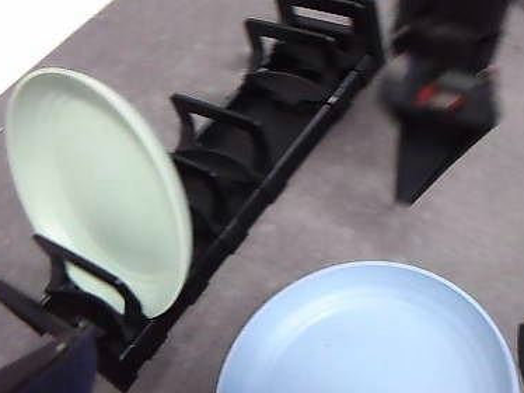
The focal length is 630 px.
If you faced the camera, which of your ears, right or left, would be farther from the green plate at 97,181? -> Left.
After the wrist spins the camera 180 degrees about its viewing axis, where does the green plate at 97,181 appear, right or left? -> Right.
